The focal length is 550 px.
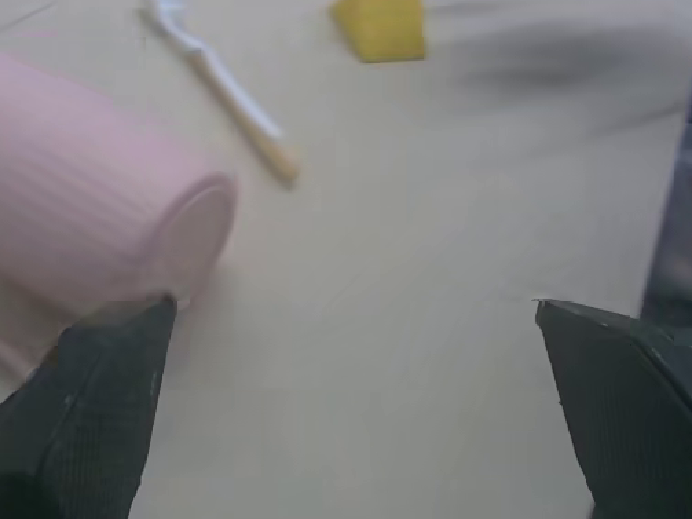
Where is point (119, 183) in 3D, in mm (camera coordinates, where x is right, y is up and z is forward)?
(-69, 23, 164)

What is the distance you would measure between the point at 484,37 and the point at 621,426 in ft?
1.188

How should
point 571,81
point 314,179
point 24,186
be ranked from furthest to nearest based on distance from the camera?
1. point 571,81
2. point 314,179
3. point 24,186

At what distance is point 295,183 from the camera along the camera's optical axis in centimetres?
27.4

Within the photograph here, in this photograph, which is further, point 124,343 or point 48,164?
point 48,164

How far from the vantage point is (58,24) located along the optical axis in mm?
337

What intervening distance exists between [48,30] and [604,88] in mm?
360

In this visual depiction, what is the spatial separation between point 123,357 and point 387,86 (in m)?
0.296

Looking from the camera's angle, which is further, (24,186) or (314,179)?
(314,179)

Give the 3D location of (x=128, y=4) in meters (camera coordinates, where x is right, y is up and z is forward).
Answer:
(-0.144, 0.169, 0.356)

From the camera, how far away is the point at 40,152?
0.164m

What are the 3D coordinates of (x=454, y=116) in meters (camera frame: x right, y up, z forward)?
(0.064, 0.085, 0.329)

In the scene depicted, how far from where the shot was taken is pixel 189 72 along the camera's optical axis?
1.045 ft

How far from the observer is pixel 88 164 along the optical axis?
0.164 m

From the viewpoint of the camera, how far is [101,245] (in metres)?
0.162

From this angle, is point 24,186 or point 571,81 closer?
point 24,186

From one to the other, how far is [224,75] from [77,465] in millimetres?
292

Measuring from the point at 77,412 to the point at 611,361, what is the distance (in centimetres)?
7.1

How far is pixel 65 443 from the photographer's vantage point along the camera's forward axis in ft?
0.189

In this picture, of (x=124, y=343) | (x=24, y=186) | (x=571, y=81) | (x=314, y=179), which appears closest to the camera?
(x=124, y=343)

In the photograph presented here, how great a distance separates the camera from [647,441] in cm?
6.9

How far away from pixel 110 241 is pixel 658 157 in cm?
31.8

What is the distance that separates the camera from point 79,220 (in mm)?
161
